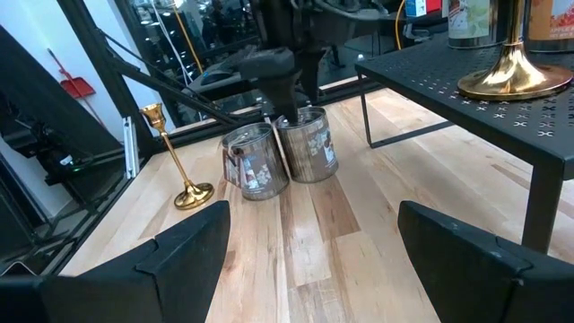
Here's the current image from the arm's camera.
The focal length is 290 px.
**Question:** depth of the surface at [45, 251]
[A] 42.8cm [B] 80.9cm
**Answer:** [A]

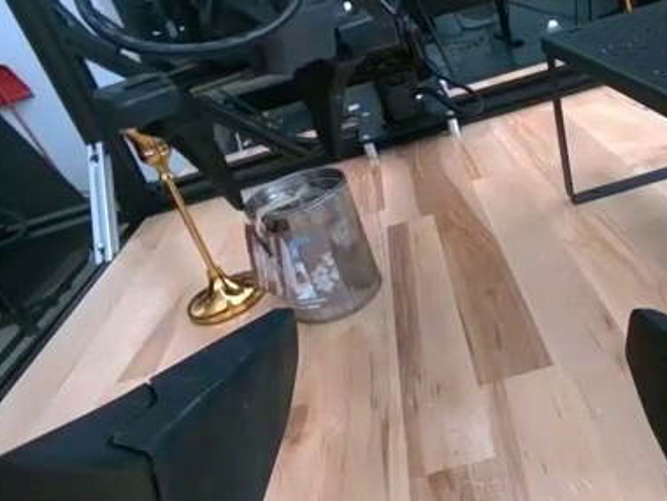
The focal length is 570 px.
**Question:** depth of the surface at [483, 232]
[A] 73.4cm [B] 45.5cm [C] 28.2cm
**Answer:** [B]

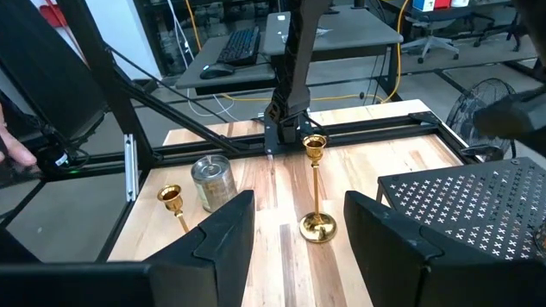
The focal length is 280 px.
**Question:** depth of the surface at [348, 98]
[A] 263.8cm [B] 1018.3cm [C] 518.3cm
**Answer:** [A]

